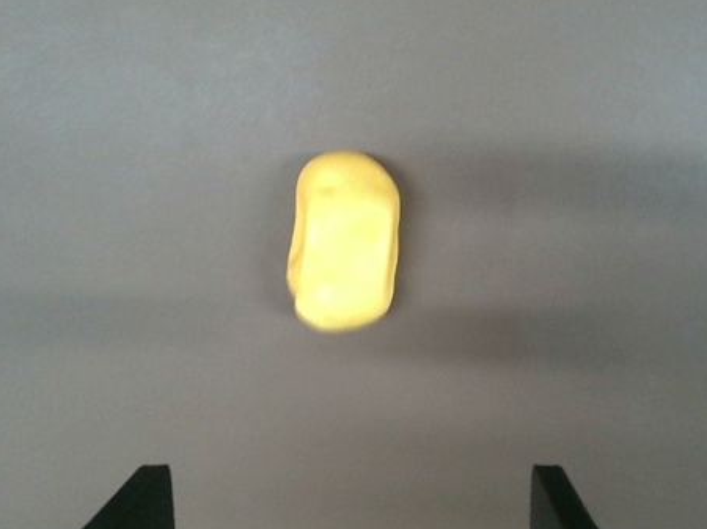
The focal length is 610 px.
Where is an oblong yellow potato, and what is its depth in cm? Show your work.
Position in the image: (343, 253)
Endpoints: (334, 330), (355, 152)
Size in the image = √((355 - 334)² + (330 - 152)²) = 179 px
Physical size ≈ 8.6 cm
Distance = focal length · physical size / size in the image = 610 · 8.6 / 179 = 29.3 cm
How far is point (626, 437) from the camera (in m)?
0.361
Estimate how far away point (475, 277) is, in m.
0.341
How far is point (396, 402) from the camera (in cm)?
35.7
